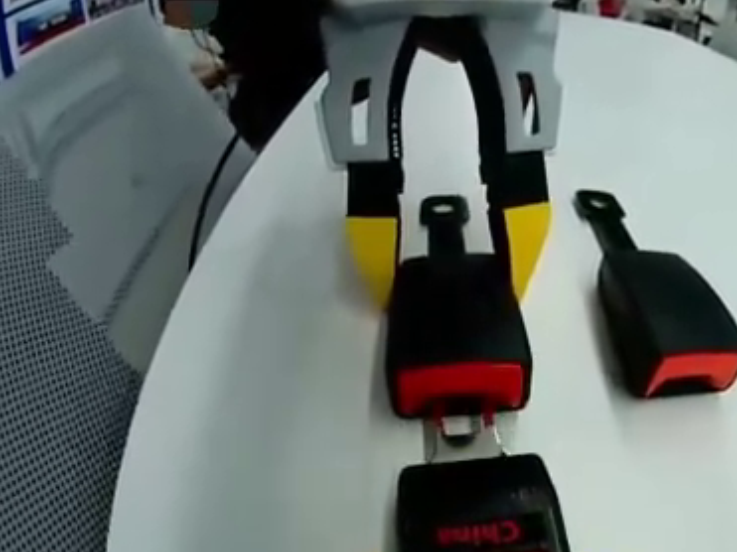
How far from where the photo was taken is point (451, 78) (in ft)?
1.610

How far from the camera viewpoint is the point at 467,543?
0.091 metres

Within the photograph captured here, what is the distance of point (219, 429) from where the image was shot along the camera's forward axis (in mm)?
171

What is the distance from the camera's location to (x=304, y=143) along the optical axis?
383 millimetres

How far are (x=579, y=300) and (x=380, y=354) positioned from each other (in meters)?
0.100

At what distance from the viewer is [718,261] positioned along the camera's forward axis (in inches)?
7.65

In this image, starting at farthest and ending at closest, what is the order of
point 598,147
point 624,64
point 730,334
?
1. point 624,64
2. point 598,147
3. point 730,334

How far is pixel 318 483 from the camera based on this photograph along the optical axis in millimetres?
144

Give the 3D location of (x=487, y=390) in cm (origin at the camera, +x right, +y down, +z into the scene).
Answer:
(4.1, 4.0, 14.0)

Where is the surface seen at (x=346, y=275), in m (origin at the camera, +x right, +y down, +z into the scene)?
(-0.012, -0.001, 0.229)

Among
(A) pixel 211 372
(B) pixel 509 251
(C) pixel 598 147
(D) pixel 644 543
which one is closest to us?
(D) pixel 644 543

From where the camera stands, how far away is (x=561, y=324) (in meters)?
0.179

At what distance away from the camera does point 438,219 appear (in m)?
0.238

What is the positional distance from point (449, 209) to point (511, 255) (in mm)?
77

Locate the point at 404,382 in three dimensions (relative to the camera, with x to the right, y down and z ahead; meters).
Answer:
(0.012, 0.036, 0.141)

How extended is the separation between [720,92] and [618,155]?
47.8cm

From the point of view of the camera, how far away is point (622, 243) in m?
0.202

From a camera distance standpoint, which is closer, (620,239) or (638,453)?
(638,453)

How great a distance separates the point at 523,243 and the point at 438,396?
7.9cm

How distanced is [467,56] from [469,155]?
0.153 meters

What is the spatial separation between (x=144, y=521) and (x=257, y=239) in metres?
0.181

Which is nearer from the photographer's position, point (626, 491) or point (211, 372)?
point (626, 491)
